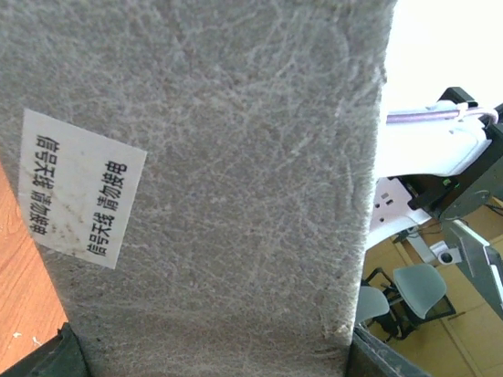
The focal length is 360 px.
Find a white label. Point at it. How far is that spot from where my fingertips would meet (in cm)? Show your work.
Where the fingertips would meet: at (212, 350), depth ~ 9.5 cm
White label: at (79, 175), depth ~ 7.0 cm
Forward = object depth - fingertip depth = 7.0 - 9.5 = -2.5 cm
Right of the fingertips ~ -2.6 cm
Down from the fingertips ~ -4.4 cm
Distance = sqrt(forward**2 + right**2 + down**2) = sqrt((-2.5)**2 + (-2.6)**2 + (-4.4)**2) = 5.7 cm
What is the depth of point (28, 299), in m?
0.358
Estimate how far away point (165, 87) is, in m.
0.061
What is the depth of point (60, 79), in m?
0.062
